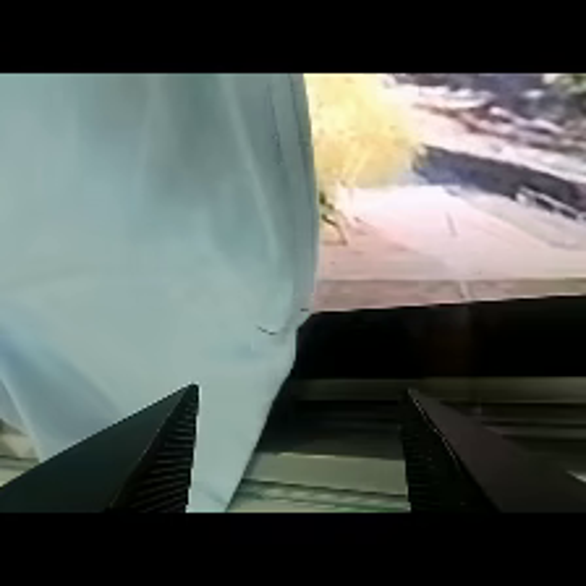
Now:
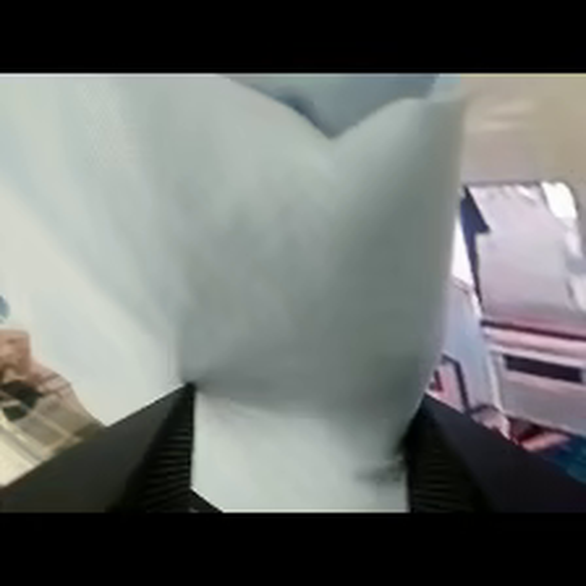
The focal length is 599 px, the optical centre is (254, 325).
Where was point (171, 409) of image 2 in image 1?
on the gripper
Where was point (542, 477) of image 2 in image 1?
on the gripper
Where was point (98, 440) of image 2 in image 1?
on the gripper
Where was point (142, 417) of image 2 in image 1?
on the gripper
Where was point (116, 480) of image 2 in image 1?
on the gripper
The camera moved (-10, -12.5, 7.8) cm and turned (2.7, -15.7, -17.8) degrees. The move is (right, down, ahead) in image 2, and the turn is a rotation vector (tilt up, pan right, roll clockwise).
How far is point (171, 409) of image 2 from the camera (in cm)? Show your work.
Same point in image 1: it moves with the camera, so can't triangulate
Depth ≈ 15.4 cm
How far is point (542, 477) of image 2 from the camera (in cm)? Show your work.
Same point in image 1: it moves with the camera, so can't triangulate
Depth ≈ 11.6 cm
